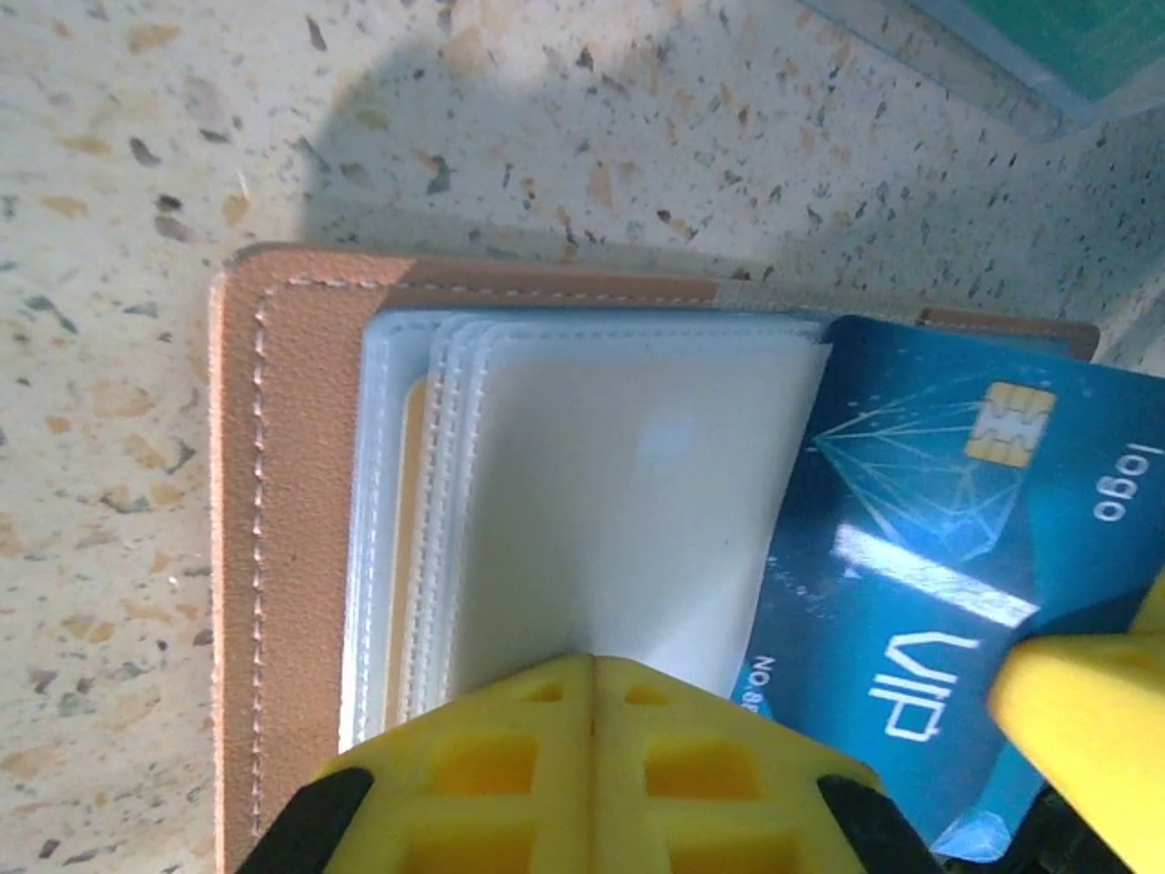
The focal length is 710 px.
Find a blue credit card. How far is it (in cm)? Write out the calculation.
Position in the image: (972, 508)
Opposite edges: (773, 542), (1109, 631)
Apparent size = sqrt((1109 - 773)^2 + (631 - 542)^2) = 348 px
Physical size: about 5.0 cm
Depth = focal length * physical size / apparent size = 710 * 5.0 / 348 = 10.2 cm
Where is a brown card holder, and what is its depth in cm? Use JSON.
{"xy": [293, 308], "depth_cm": 6.3}
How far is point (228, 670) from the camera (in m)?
0.071
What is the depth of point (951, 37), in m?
0.103
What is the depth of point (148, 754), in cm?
7.5
